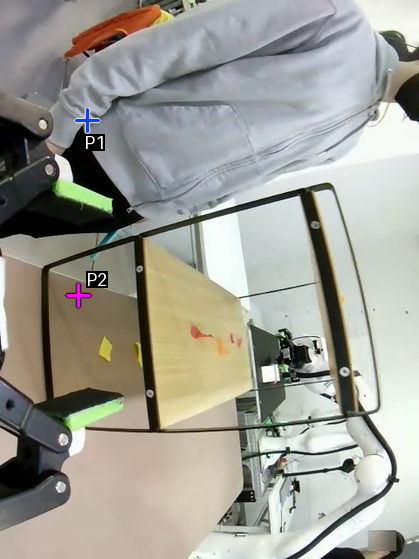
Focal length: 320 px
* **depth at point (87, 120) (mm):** 435
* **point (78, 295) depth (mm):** 440
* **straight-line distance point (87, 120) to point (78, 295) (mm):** 275
